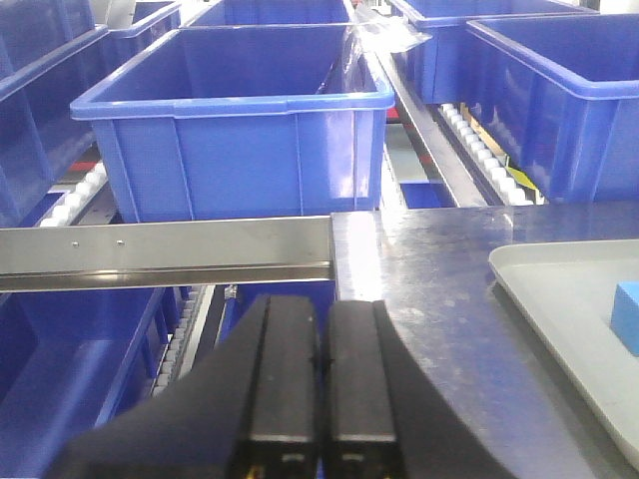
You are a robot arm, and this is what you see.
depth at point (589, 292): 40.6 cm
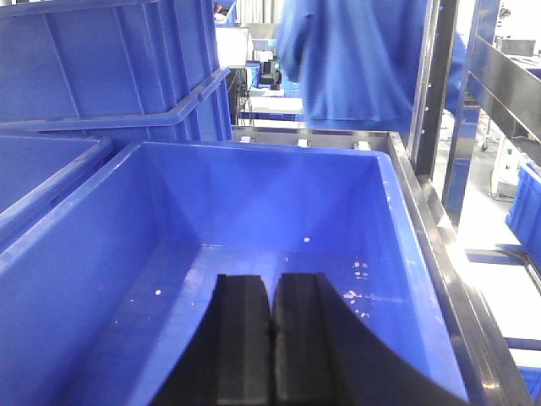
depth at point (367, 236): 58.0 cm
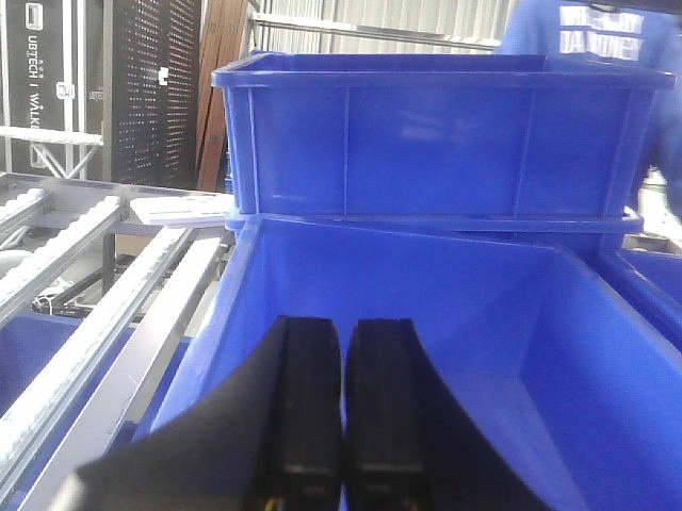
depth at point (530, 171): 57.1 cm
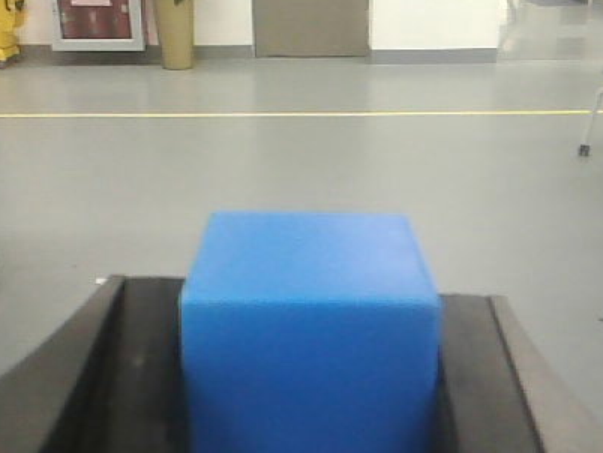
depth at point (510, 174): 307.1 cm
